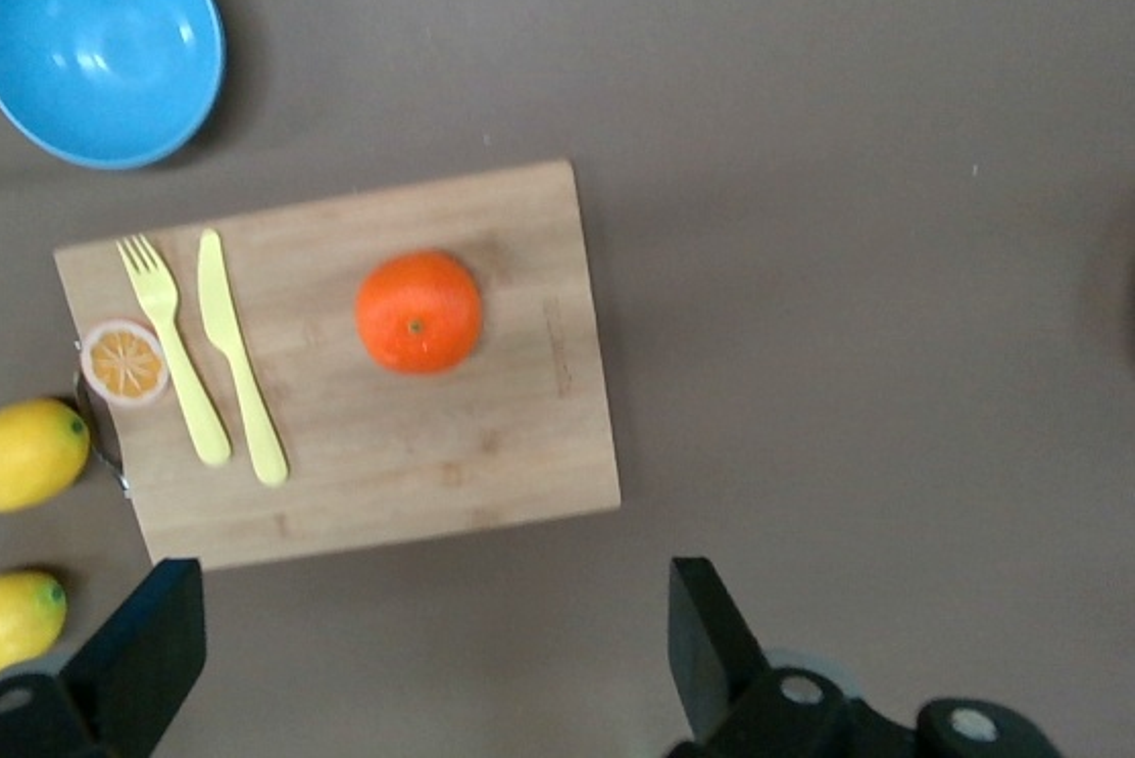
[INFO] true width of the orange: 0.08 metres
[INFO] the orange depth (from camera): 0.46 metres
